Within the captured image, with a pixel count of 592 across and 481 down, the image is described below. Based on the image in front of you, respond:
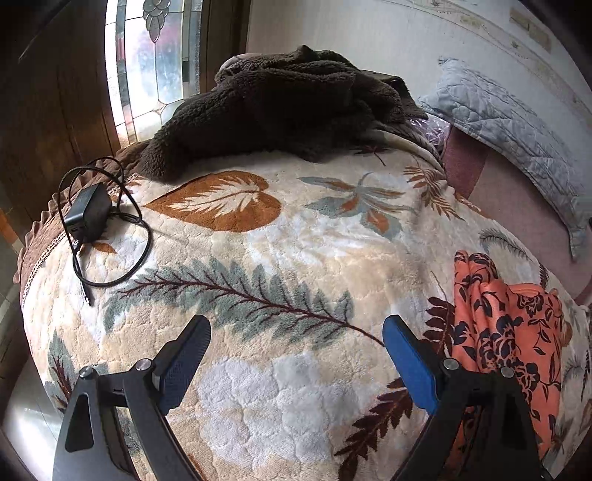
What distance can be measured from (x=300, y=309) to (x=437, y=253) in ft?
0.680

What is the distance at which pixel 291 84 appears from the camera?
27.2cm

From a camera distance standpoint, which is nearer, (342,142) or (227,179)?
(227,179)

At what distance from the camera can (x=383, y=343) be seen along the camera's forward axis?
17.0cm

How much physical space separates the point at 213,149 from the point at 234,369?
28.9 centimetres

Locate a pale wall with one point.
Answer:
[370, 33]

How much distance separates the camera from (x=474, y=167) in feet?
1.292

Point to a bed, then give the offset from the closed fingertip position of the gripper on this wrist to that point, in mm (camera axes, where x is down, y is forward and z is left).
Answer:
[281,259], offset (-30, 85, 13)

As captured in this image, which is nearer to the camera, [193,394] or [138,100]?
[193,394]

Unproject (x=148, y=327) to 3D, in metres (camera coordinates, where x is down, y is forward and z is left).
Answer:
(0.060, 0.150, 0.119)

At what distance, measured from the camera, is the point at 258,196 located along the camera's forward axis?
0.873 ft

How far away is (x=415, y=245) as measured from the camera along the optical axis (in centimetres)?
24.9

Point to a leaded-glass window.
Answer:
[155,62]

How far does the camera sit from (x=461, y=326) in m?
0.173

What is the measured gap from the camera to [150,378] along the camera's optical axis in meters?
0.061

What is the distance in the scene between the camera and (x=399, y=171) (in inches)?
14.68

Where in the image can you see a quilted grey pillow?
(510,125)

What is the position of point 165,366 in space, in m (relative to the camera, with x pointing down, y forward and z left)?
(0.042, 0.068, 0.049)

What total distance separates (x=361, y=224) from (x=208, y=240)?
0.174 metres

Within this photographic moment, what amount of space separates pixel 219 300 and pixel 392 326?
135 mm
